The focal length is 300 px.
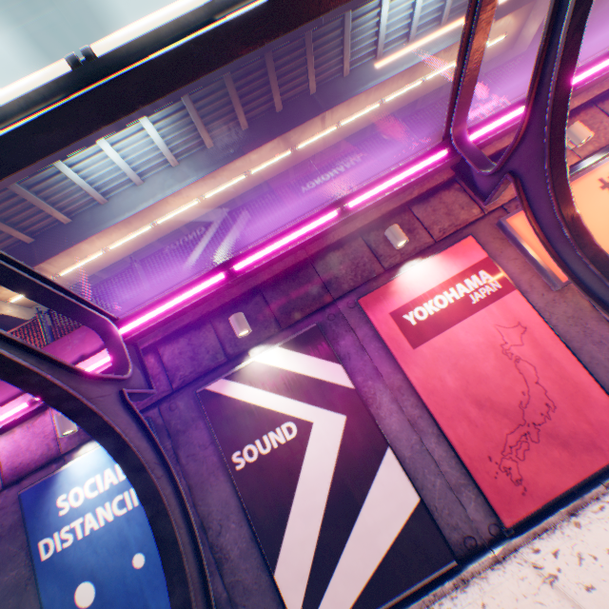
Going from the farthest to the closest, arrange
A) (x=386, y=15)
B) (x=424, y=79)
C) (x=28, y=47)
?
1. (x=424, y=79)
2. (x=386, y=15)
3. (x=28, y=47)

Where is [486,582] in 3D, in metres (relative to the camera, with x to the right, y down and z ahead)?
(2.59, 3.96, 4.33)

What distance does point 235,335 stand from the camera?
613cm

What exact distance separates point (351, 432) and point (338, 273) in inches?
119

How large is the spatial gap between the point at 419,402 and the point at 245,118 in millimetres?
13408

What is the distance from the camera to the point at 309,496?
509 cm

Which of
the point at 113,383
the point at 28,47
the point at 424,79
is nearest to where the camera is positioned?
the point at 113,383

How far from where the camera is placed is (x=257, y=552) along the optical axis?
5051 mm

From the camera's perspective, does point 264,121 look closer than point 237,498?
No

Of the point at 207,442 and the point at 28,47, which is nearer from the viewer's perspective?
the point at 207,442

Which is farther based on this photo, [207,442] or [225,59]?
[207,442]

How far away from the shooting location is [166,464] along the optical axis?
461 cm

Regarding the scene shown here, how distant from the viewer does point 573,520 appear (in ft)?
14.8

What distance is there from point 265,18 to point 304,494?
6256mm

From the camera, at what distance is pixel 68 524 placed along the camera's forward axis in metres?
5.36

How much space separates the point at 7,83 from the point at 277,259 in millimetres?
9287

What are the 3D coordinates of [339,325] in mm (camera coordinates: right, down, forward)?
(683, 421, 5988)

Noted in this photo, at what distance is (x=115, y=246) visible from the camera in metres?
13.9

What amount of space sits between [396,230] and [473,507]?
492 centimetres

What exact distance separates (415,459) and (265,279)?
4.28 metres

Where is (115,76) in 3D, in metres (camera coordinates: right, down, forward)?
(-1.62, -1.96, 2.62)

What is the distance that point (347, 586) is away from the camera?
468cm

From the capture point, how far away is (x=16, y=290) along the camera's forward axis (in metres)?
4.00
